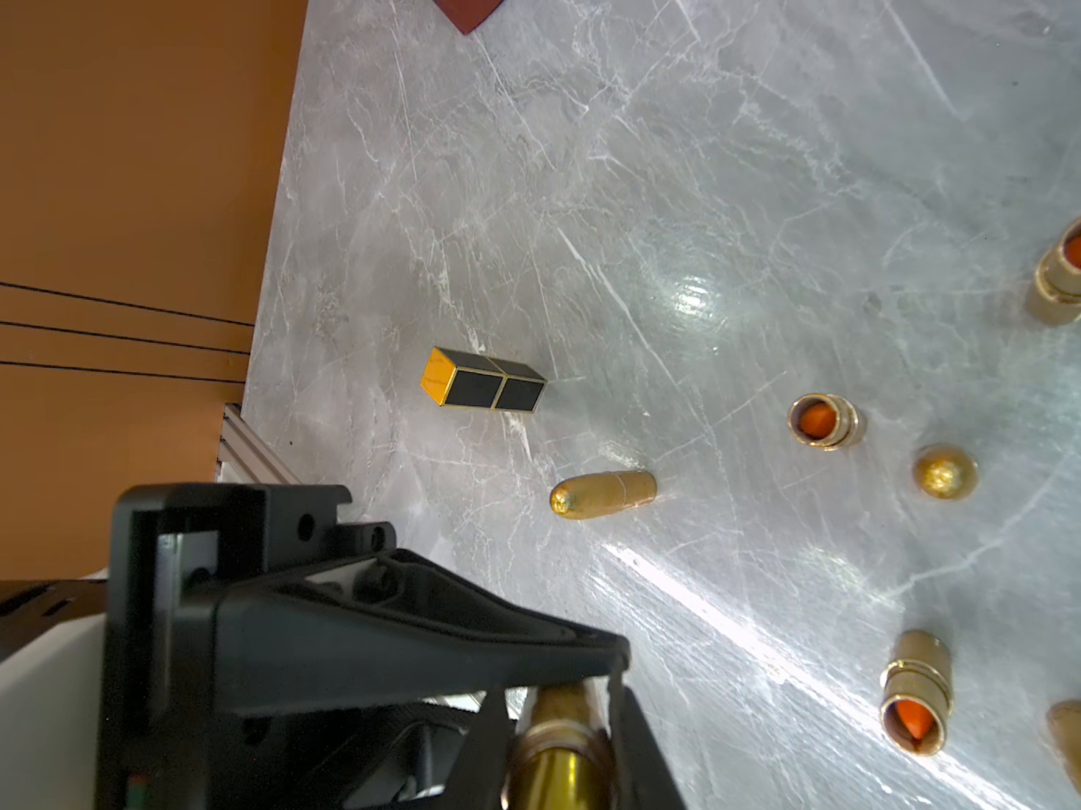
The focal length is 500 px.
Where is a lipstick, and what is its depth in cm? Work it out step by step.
Pixel: (553, 773)
Opposite edges: (507, 782), (614, 782)
Size in the image = 614 - 507 = 107 px
True size ≈ 1.6 cm
Distance = focal length × true size / size in the image = 500 × 1.6 / 107 = 7.5 cm
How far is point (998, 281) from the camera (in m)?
0.181
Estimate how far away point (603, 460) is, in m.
0.286
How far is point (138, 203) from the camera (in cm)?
50.9
